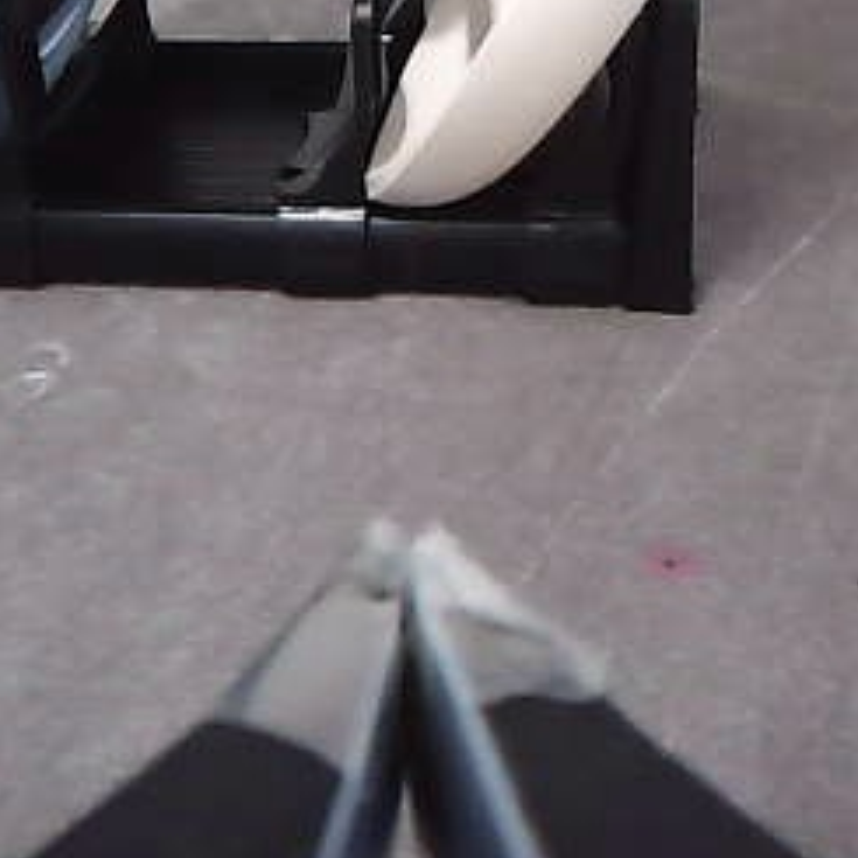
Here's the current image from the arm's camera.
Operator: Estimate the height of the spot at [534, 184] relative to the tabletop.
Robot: 0.020 m.
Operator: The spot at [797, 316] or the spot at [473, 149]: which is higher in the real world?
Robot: The spot at [473, 149].
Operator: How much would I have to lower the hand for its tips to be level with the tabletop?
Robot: 0.124 m.
